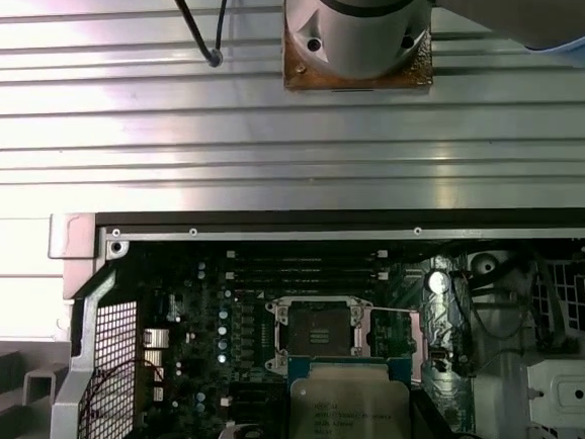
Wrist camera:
How much distance separates the camera from the spot at 230,111?
1: 133 mm 2: 435 mm 3: 74 mm 4: 241 mm
Answer: 2
Give me the depth of the spot at 226,418.
1: 142 mm 2: 370 mm 3: 229 mm
Answer: 2
For this image, determine the depth of the spot at 540,120.
1: 418 mm 2: 627 mm
Answer: 1
How do the spot at 76,117 and the spot at 98,407 compare, which is closer to the camera?
1: the spot at 98,407 2: the spot at 76,117
Answer: 1
What's the length of the vector from the spot at 226,418 to the spot at 98,407?
1: 244 mm 2: 131 mm
Answer: 2
Depth estimate for the spot at 234,331, please.
1: 80 mm 2: 37 mm 3: 383 mm 4: 175 mm
Answer: 3
Give me the range from the camera to the spot at 400,120.
1: 425 mm 2: 708 mm
Answer: 1
How far off is the spot at 400,120 from the spot at 76,117?
1: 227 mm 2: 358 mm
Answer: 2
